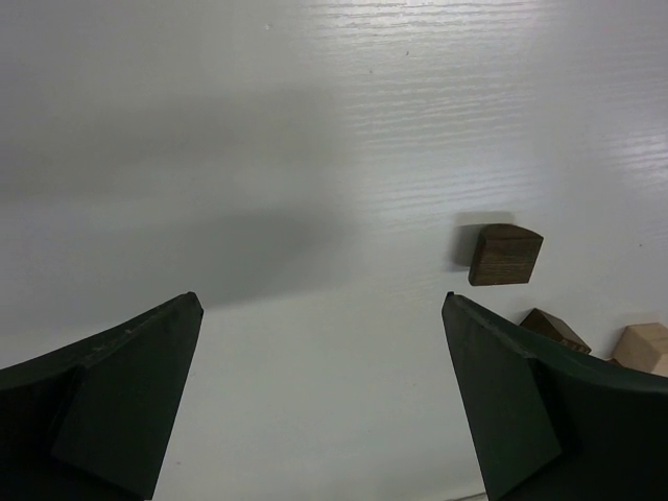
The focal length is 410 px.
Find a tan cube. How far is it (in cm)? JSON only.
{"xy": [641, 350], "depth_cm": 28.3}
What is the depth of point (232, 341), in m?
0.231
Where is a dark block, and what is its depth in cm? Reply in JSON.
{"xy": [508, 247], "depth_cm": 21.2}
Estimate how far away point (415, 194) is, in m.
0.205
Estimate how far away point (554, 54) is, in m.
0.182
